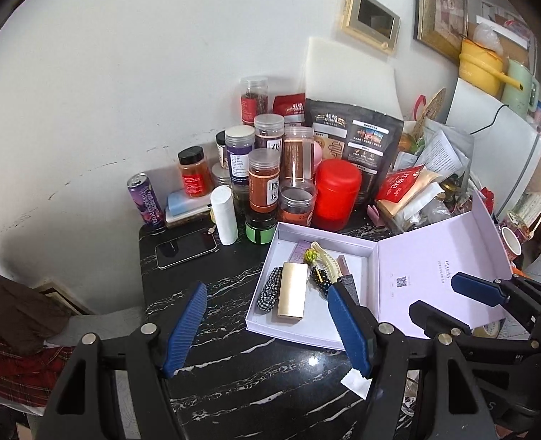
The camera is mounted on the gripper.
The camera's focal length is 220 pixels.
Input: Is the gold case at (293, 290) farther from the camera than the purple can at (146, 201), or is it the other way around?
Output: The purple can is more distant.
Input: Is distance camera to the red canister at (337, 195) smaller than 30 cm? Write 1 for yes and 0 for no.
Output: 0
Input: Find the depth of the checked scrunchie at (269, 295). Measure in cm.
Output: 38.0 cm, roughly.
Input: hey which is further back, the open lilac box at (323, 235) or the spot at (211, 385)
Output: That would be the open lilac box at (323, 235).
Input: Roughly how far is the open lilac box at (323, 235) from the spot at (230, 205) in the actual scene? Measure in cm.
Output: Roughly 20.0 cm.
